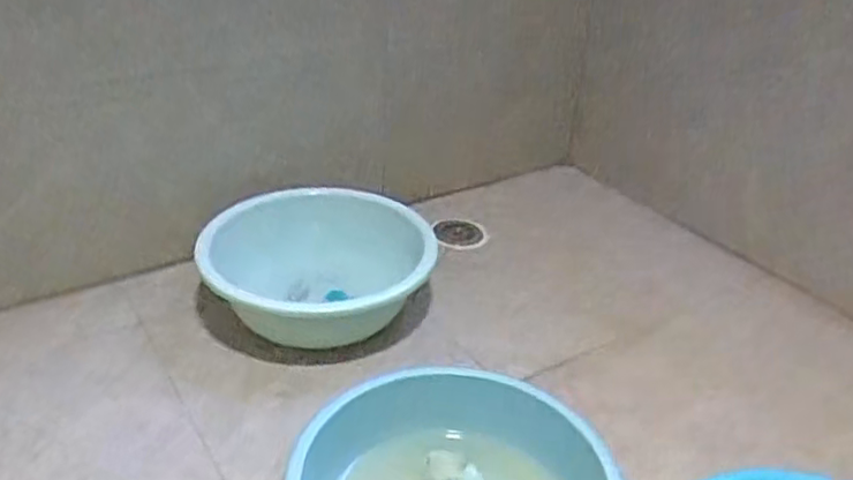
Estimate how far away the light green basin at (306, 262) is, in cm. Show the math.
Endpoints: (194, 257), (438, 257)
True size ≈ 35.0 cm
Size in pixels = 438 - 194 = 244 px
Focal length ≈ 750 px
Distance from the camera = focal length · true size / size in pixels = 750 · 35.0 / 244 = 107.6 cm
